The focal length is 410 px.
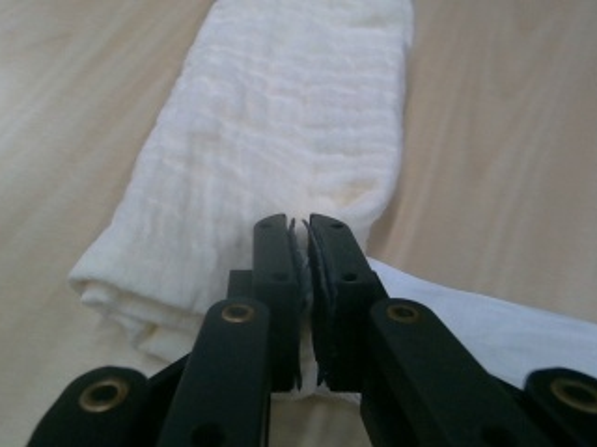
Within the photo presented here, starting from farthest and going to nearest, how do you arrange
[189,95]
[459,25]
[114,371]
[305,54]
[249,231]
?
1. [459,25]
2. [305,54]
3. [189,95]
4. [249,231]
5. [114,371]

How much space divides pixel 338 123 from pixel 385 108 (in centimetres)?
2.2

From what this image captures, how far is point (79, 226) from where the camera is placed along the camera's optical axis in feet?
0.379

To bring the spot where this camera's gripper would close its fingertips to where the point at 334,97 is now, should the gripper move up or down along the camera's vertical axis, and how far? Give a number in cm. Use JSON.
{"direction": "up", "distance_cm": 4.9}

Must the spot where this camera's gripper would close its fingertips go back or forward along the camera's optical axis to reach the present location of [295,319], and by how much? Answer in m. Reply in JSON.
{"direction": "back", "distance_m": 0.036}

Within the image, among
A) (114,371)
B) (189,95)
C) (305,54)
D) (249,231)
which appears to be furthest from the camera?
(305,54)

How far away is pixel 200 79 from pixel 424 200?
0.083m

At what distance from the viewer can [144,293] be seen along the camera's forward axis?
84mm

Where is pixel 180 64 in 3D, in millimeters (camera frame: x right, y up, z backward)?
(-46, 62, -153)

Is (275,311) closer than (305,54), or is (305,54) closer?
(275,311)

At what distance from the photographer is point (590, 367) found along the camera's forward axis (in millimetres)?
100

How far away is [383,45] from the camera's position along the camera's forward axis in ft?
0.554

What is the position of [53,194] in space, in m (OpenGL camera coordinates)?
(-0.077, 0.009, -0.119)

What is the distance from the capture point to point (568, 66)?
17.7cm

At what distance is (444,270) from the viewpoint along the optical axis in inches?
4.65

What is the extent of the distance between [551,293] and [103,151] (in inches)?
5.64

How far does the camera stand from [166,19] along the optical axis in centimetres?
16.5

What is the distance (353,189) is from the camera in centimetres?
11.7

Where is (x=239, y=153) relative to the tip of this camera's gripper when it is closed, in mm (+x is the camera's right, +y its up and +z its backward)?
(-16, 27, -3)

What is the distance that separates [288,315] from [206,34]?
0.127 metres

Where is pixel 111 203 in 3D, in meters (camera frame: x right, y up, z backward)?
(-0.059, 0.006, -0.121)

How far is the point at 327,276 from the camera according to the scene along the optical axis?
0.263 ft

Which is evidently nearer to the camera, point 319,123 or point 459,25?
point 319,123

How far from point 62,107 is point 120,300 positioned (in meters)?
0.091

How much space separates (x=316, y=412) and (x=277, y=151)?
0.071 m

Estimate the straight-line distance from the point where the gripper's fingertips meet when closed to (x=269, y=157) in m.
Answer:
0.027

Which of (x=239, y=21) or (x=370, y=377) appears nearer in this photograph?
(x=370, y=377)
